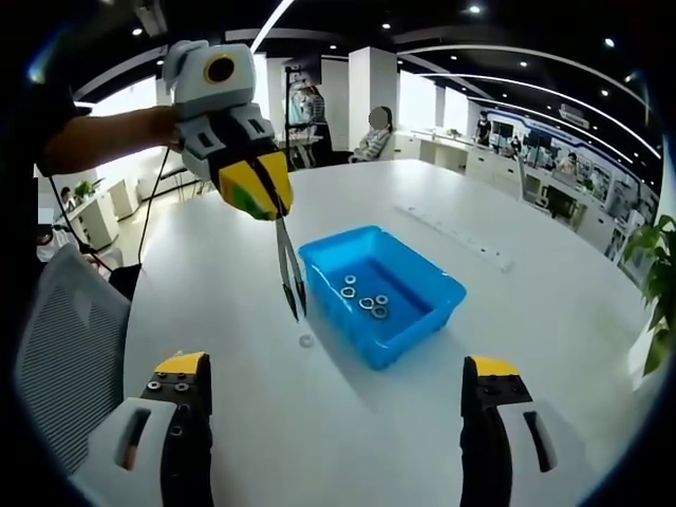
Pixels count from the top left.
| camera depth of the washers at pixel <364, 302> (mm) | 263 |
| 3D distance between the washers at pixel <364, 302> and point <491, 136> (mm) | 5278 |
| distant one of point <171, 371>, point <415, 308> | point <415, 308> |
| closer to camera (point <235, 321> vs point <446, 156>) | point <235, 321> |
